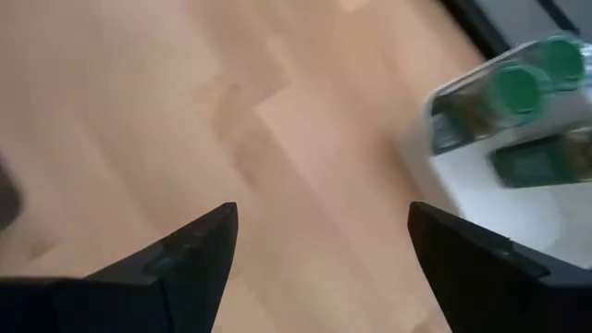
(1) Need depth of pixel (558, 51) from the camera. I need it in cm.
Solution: 21.3 cm
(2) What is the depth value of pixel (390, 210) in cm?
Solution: 29.8 cm
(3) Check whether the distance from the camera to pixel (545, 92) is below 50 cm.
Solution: Yes
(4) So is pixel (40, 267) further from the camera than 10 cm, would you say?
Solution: Yes
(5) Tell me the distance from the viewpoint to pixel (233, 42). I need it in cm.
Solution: 30.7 cm
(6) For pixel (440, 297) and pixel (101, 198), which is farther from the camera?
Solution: Pixel (101, 198)
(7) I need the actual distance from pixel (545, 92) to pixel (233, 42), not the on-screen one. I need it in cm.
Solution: 26.8 cm
